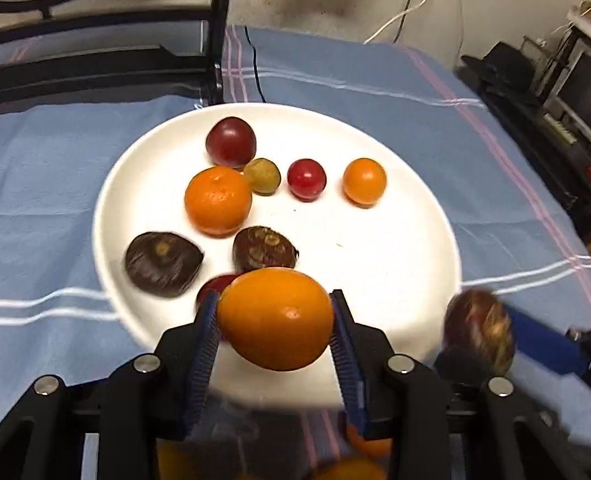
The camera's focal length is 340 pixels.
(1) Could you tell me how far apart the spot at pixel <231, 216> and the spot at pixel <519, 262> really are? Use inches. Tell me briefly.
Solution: Around 11.4 inches.
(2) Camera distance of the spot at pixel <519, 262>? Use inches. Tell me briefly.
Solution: Approximately 11.7 inches.
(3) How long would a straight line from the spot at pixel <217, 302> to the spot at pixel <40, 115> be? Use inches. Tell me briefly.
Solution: Just about 12.5 inches.
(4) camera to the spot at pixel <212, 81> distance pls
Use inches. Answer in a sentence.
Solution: The depth is 11.4 inches.
